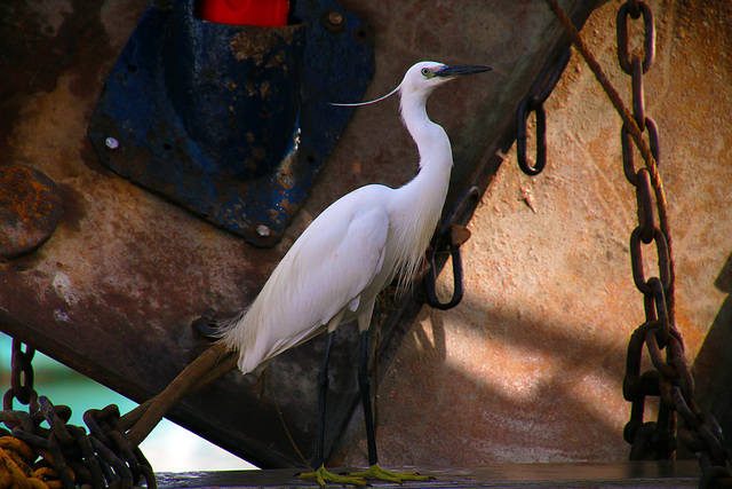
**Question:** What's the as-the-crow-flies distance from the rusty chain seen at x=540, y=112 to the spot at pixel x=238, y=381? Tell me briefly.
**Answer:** Estimated: 0.59 metres.

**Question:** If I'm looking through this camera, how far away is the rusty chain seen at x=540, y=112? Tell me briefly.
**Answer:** Roughly 1.43 metres from the viewpoint.

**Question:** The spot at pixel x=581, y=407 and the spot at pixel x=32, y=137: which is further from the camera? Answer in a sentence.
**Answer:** The spot at pixel x=581, y=407, it's more distant.

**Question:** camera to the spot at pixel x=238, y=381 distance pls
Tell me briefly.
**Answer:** Roughly 1.48 metres from the viewpoint.

